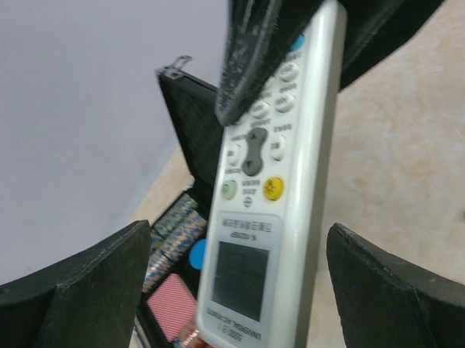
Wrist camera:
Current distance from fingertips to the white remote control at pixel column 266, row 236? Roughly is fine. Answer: The fingertips are 4 cm from the white remote control at pixel column 266, row 236.
